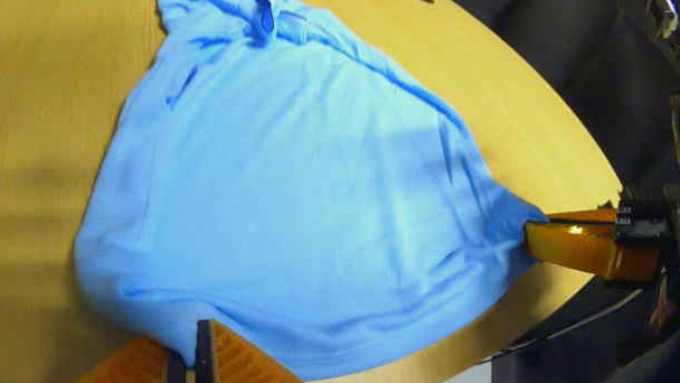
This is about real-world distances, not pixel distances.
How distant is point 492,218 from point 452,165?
0.06 m

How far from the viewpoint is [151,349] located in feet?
0.34

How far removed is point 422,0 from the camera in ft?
2.06

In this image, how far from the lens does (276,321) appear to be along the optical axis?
0.576 feet

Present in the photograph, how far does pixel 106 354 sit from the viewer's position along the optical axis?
133mm

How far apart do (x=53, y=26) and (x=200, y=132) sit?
9.87 inches

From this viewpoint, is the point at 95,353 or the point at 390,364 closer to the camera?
the point at 95,353

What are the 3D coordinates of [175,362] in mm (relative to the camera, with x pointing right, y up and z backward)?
(-49, -67, -99)

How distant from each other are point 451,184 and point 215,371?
240 mm

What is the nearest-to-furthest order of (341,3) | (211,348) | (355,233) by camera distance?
(211,348) < (355,233) < (341,3)

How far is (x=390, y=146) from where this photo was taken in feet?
0.95

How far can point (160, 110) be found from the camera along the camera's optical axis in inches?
8.64

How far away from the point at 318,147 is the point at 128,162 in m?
0.13

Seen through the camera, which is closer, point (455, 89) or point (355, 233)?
point (355, 233)

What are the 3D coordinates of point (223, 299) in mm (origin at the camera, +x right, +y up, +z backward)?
(-57, -65, -173)

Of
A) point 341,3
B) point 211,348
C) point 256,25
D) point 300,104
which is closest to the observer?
point 211,348

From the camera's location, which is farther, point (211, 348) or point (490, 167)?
point (490, 167)

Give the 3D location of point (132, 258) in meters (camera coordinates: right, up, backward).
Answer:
(-0.105, -0.042, -0.160)

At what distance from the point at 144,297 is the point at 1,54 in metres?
0.31

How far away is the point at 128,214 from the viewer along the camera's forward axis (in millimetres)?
174

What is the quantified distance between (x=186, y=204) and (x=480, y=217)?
0.22 meters

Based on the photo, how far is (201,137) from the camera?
228 mm

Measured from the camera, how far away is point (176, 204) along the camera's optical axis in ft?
0.64
